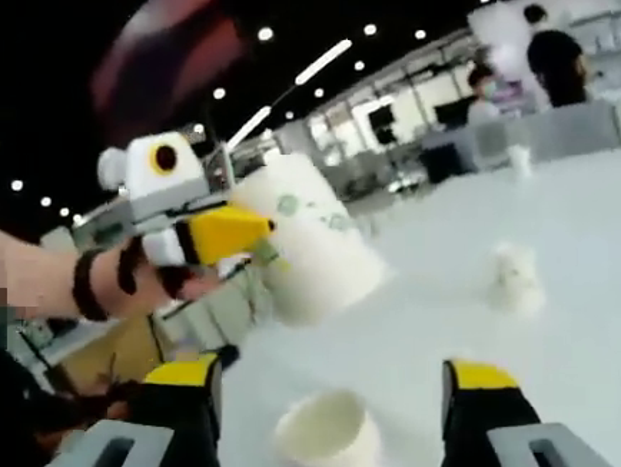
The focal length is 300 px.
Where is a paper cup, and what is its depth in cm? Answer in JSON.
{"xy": [324, 270], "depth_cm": 15.4}
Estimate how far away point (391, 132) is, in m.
4.692
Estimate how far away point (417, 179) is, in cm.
508.3
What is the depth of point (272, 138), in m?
5.859
